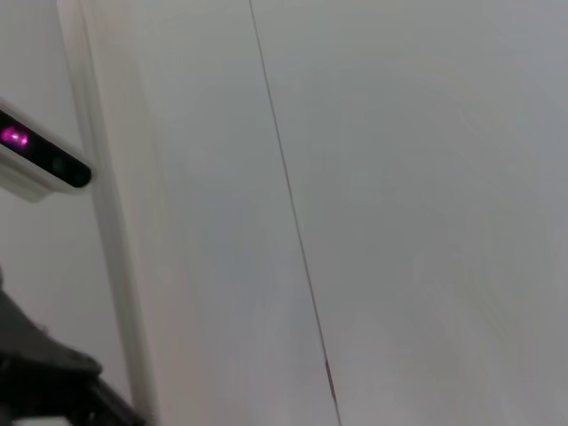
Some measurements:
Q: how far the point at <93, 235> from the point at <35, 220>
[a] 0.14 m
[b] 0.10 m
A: [a] 0.14 m
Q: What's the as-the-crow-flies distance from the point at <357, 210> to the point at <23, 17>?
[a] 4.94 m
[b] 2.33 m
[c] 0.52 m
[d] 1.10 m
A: [d] 1.10 m
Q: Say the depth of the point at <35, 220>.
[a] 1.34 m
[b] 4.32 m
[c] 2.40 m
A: [a] 1.34 m
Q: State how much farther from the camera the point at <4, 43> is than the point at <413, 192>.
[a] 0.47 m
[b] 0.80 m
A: [b] 0.80 m
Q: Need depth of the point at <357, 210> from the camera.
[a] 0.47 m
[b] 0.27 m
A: [a] 0.47 m
